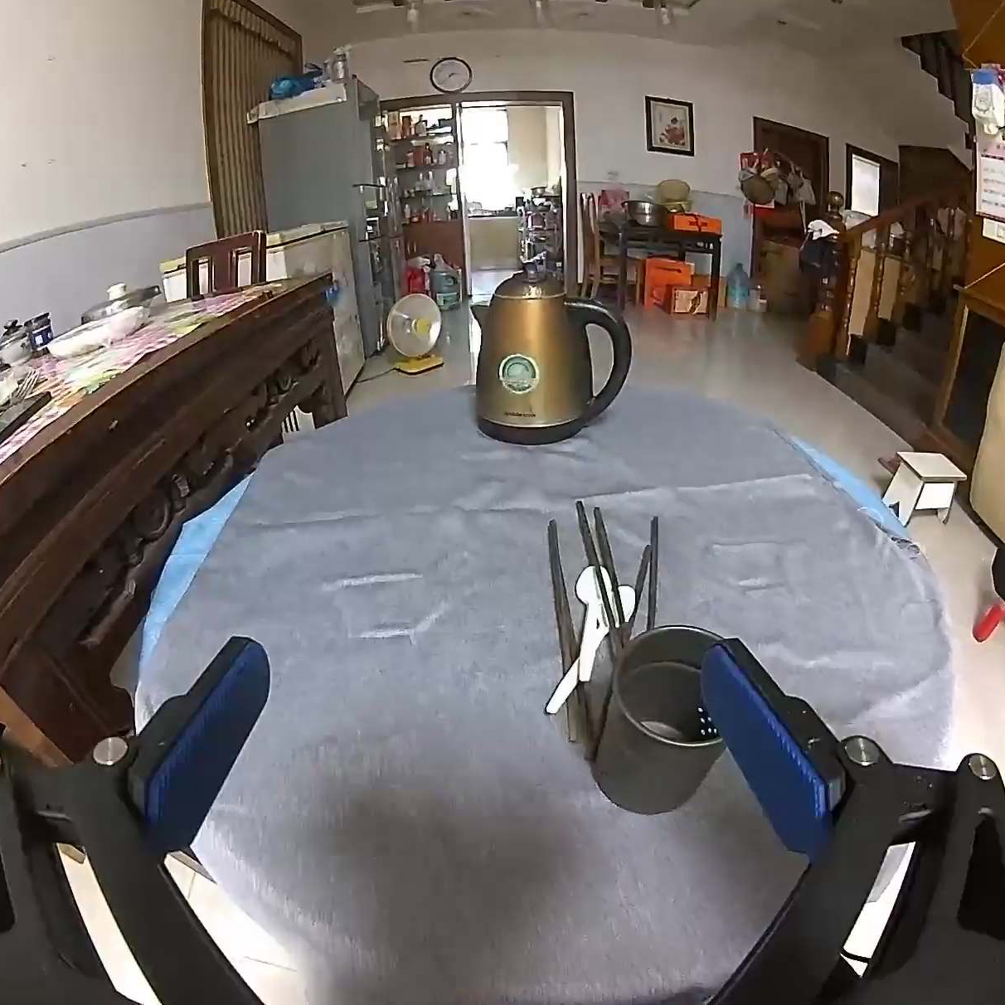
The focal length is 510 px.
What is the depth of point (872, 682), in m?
0.305
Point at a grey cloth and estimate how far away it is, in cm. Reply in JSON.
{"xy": [406, 819], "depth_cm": 26.7}
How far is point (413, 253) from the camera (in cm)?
430.3
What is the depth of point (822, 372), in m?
2.654
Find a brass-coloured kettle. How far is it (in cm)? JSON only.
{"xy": [535, 366], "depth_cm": 62.3}
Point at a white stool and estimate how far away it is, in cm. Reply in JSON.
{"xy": [918, 468], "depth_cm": 130.3}
